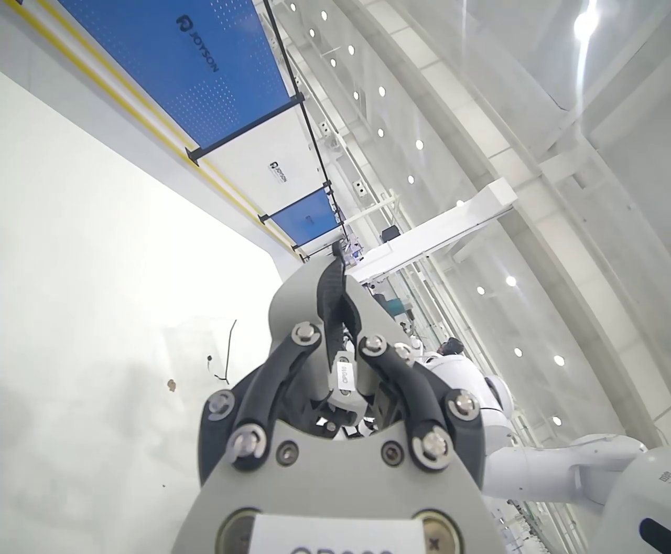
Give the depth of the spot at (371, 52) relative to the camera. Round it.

approximately 4.9 m

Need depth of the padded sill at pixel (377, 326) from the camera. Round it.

can't see any padded sill

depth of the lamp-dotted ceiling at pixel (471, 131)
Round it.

approximately 3.7 m

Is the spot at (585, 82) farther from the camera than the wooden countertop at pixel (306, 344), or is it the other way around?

not in frame

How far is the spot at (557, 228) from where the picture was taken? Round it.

approximately 3.3 m

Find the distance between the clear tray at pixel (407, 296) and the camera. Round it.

not found

